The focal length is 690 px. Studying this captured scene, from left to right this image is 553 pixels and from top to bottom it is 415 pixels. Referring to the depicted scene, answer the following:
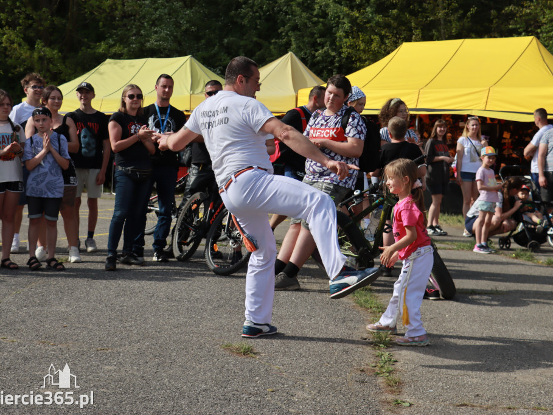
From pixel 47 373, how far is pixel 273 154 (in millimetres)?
4024

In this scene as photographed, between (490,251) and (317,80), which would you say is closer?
(490,251)

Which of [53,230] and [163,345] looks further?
[53,230]

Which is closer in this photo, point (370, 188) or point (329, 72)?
point (370, 188)

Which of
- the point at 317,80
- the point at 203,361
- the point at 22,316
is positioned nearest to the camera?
the point at 203,361

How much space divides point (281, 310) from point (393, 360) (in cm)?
151

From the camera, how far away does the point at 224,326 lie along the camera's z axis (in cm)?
509

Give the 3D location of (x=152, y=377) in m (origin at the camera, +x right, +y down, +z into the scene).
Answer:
(-0.70, 0.96, 3.88)

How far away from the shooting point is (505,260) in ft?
30.4

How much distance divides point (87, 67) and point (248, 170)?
28.9 m

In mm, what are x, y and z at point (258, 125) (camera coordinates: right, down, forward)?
(-115, -533, 4488)

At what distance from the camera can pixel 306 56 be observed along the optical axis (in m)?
32.1

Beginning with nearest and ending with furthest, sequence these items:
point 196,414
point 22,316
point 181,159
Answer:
point 196,414 → point 22,316 → point 181,159

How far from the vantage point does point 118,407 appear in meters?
3.43

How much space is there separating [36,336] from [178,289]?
1.90m

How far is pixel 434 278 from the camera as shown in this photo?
6.32m

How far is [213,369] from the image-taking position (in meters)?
4.06

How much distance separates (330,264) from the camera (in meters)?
4.24

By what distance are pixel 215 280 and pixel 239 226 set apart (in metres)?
2.28

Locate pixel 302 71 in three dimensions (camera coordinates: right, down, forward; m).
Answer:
(0.77, -4.00, 20.26)

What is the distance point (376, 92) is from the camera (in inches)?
600

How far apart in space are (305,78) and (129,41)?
14893 mm

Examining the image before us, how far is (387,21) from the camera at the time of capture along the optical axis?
3044cm
